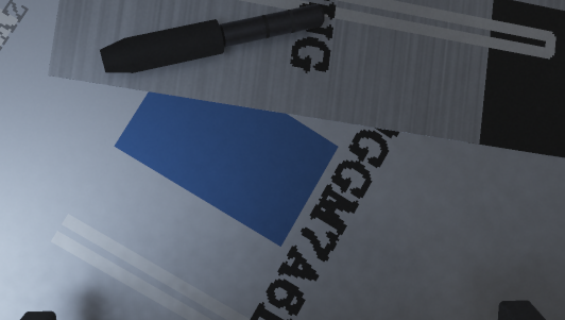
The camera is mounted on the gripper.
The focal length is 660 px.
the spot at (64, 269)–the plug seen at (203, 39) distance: 7.1 centimeters.
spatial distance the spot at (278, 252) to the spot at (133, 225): 4.1 centimeters.
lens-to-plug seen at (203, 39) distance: 17.5 centimeters.
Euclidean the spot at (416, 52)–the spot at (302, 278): 7.5 centimeters.
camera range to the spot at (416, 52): 19.8 centimeters.
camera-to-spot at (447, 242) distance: 19.5 centimeters.
